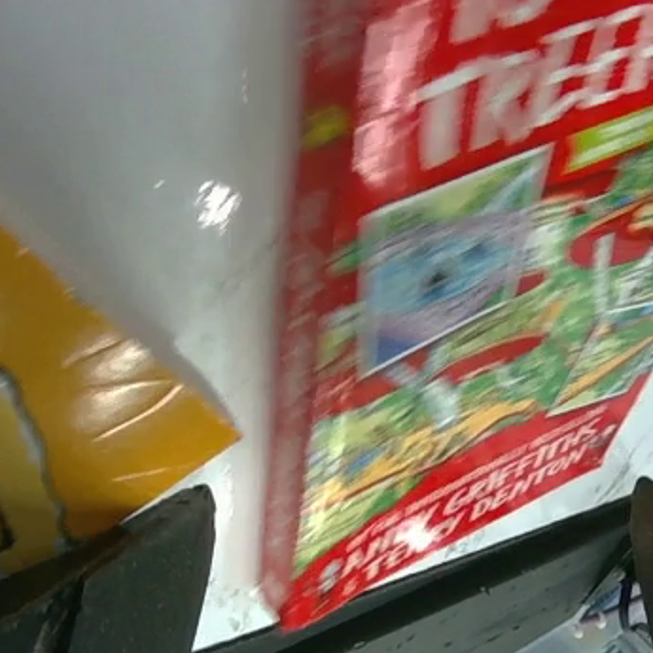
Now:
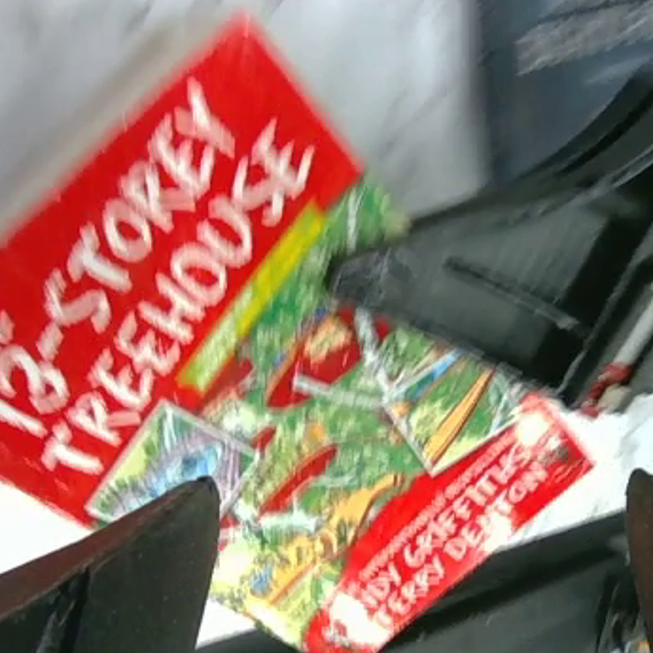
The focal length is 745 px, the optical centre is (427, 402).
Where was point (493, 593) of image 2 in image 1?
[549, 547]
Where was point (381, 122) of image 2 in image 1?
out of view
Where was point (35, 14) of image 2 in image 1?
out of view
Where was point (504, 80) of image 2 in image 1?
out of view
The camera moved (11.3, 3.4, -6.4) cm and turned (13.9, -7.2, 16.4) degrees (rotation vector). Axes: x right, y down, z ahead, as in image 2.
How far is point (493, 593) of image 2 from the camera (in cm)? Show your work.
In image 1: (549, 547)
Lens distortion: small
Without the rotation = (549, 547) rotated by (-13.9, 7.2, -16.4) degrees = (728, 693)
Disparity in x = 728 - 493 = 235 px
Pixels from centre = 728 - 427 = 301 px
Depth = (focal length · move right - pixels from centre · move ahead) / disparity = (745 · 11.3 - 301 · (-6.4)) / 235 = (8418.5 - (-1926.4)) / 235 = 10344.9 / 235 = 44.0 cm
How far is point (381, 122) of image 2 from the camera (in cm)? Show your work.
In image 1: out of view, so can't triangulate
Estimated depth ≈ 27.6 cm
